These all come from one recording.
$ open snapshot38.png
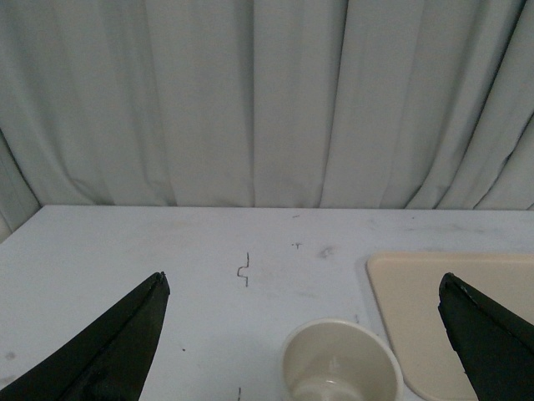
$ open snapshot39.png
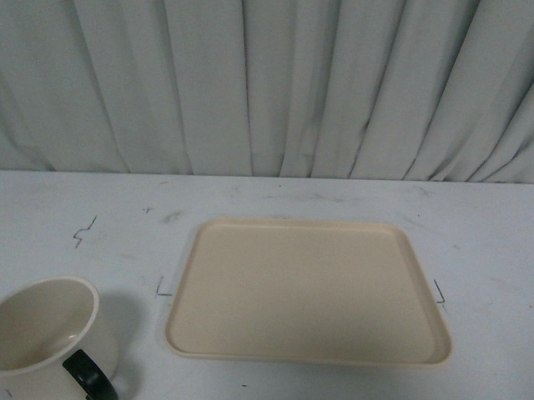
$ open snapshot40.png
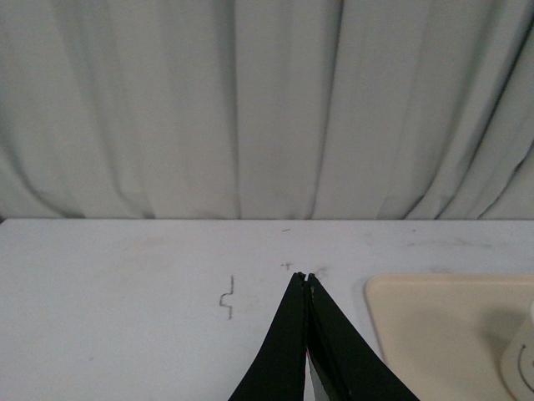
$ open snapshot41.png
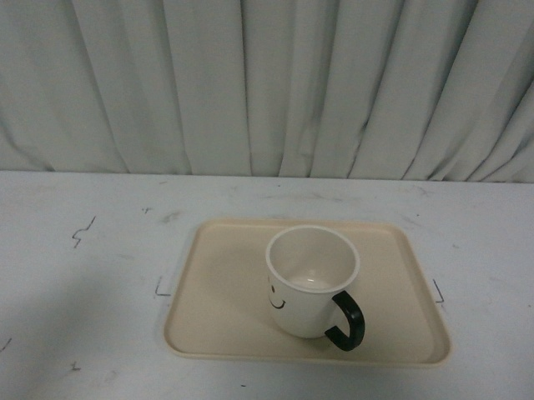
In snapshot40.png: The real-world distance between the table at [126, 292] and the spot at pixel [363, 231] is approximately 14 in.
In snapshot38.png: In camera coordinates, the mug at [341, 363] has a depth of 12 in.
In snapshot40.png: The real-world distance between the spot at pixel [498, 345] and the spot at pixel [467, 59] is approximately 13 in.
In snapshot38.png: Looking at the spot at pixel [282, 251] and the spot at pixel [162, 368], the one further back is the spot at pixel [282, 251].
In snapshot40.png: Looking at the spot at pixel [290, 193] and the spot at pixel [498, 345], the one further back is the spot at pixel [290, 193].
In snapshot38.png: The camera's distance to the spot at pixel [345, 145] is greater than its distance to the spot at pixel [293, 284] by 3 in.
